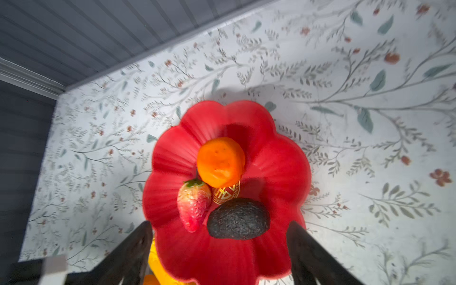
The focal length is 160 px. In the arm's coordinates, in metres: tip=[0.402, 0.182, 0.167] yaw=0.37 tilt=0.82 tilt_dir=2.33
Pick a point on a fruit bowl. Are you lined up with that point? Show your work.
Fruit bowl: at (273, 158)
Going straight down, the gripper lands at: (255, 207)
Offset right in the picture ~ 0.027 m
Offset up in the picture ~ 0.059 m
Picture right, in the arm's axes = (cos(yaw), sin(yaw)) = (cos(0.37), sin(0.37)) = (0.932, 0.362)
Picture up, in the arm's axes = (-sin(yaw), cos(yaw)) = (-0.362, 0.932)
Move = offset right * picture right + offset up * picture up = 0.027 * (0.932, 0.362) + 0.059 * (-0.362, 0.932) = (0.004, 0.065) m
Target = tip + move = (0.402, 0.182) + (0.004, 0.065) = (0.406, 0.247) m
Distance to move = sqrt(0.004**2 + 0.065**2) = 0.065 m
Lined up (within 0.02 m)? 0.065 >= 0.02, so no
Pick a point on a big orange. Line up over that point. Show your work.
Big orange: at (220, 161)
Going straight down, the gripper lands at: (255, 207)
Offset right in the picture ~ -0.037 m
Offset up in the picture ~ 0.053 m
Picture right, in the arm's axes = (cos(yaw), sin(yaw)) = (cos(0.37), sin(0.37)) = (0.932, 0.362)
Picture up, in the arm's axes = (-sin(yaw), cos(yaw)) = (-0.362, 0.932)
Move = offset right * picture right + offset up * picture up = -0.037 * (0.932, 0.362) + 0.053 * (-0.362, 0.932) = (-0.054, 0.036) m
Target = tip + move = (0.402, 0.182) + (-0.054, 0.036) = (0.348, 0.218) m
Distance to move = sqrt((-0.054)**2 + 0.036**2) = 0.065 m
Lined up already (within 0.02 m)? 0.065 >= 0.02, so no
